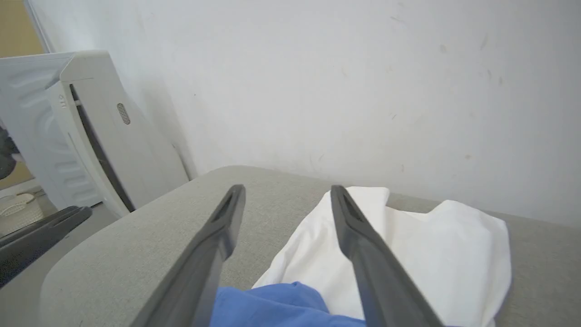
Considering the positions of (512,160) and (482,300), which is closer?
(482,300)

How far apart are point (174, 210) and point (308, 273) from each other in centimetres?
32.9

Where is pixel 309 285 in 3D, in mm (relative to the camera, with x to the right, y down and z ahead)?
(23, 138, 250)

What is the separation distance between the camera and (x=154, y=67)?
101.5 cm

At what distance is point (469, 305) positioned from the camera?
0.191 metres

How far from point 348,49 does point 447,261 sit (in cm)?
46.1

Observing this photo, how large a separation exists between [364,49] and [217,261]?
54.4cm

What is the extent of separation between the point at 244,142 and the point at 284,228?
57.4cm

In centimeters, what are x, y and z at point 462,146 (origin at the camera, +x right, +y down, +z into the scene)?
(36.9, -3.5, 46.7)

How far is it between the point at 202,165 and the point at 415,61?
3.380ft

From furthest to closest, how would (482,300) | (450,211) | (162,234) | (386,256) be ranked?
(162,234), (450,211), (482,300), (386,256)

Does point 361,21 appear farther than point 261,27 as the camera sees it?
No

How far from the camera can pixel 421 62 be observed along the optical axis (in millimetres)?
445

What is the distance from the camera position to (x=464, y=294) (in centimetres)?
20.2

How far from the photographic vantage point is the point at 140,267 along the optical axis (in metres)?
0.333

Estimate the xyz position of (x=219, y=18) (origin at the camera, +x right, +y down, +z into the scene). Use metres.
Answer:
(-0.214, -0.446, 0.686)

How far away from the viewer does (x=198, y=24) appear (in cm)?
74.5

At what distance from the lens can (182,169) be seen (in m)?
1.319

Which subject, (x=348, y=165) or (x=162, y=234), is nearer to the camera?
(x=162, y=234)

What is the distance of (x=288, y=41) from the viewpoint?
1.937ft

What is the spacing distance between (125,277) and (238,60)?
0.638 meters

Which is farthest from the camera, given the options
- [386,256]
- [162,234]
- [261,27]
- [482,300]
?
[261,27]

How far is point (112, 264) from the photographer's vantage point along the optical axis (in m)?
0.348
